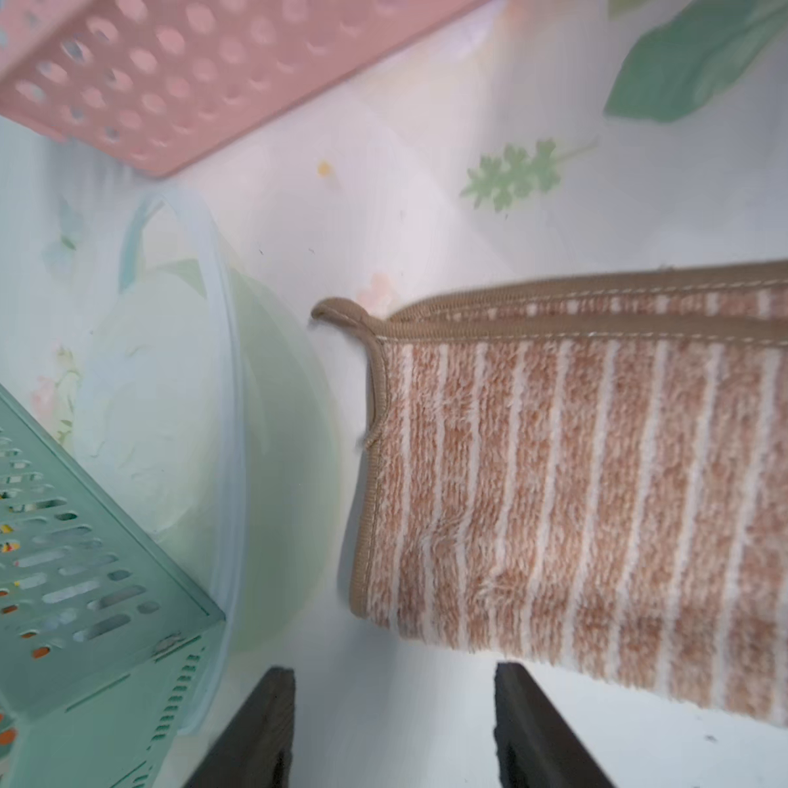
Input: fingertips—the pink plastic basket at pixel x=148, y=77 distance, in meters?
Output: 0.203
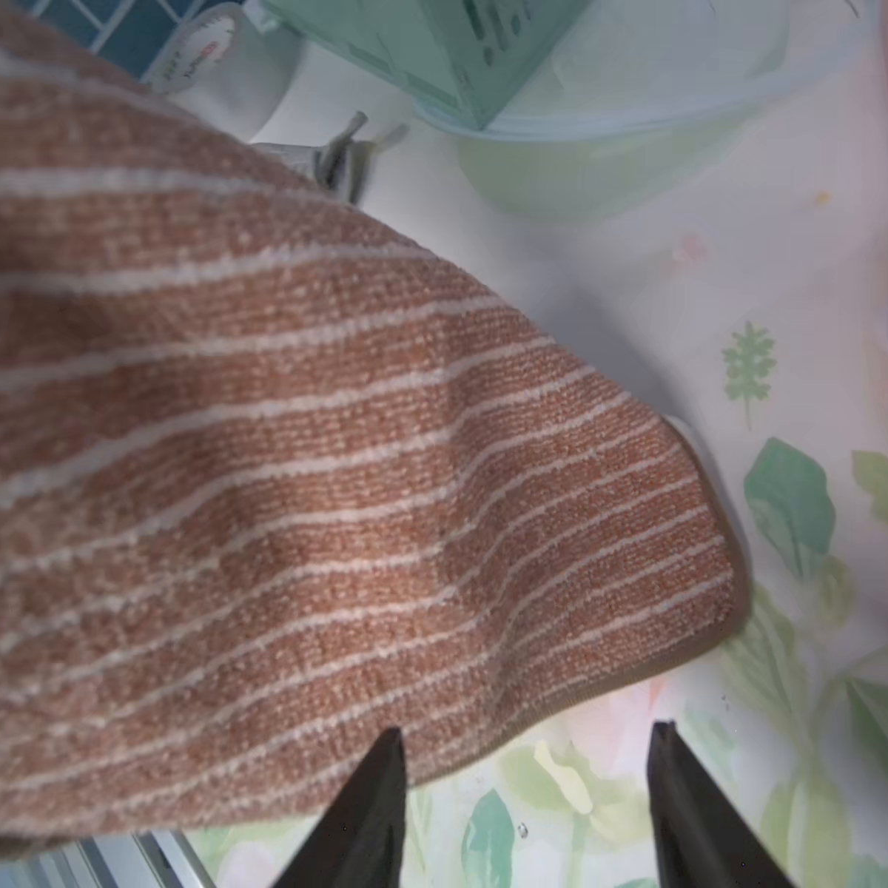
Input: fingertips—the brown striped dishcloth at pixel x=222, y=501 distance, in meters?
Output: 0.077
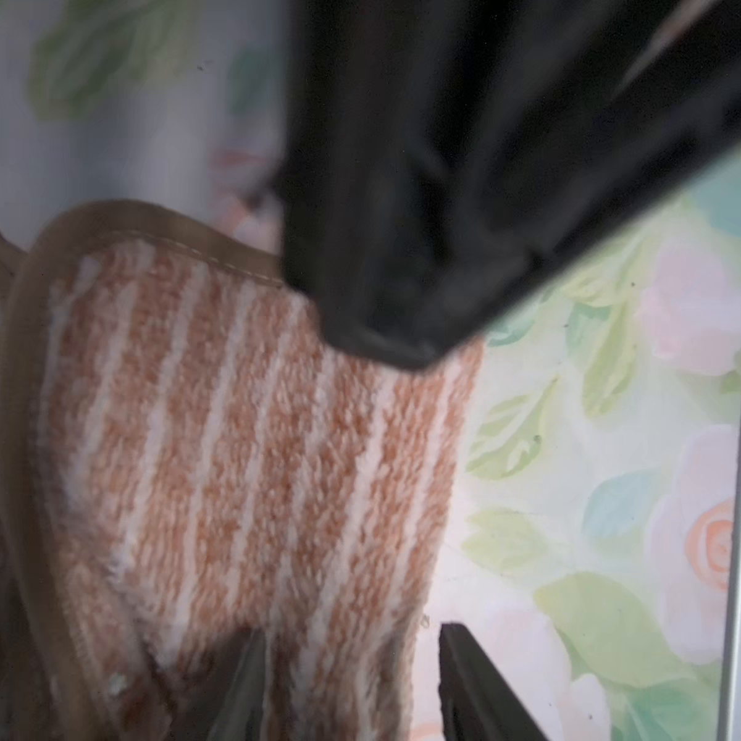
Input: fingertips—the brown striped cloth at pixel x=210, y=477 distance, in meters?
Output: 0.045
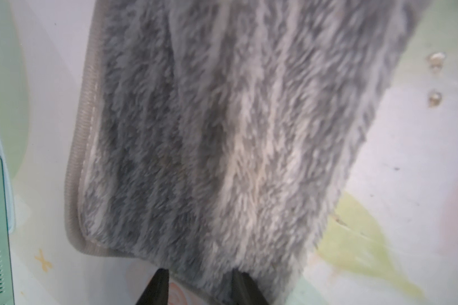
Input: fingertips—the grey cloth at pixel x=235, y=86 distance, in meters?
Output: 0.081
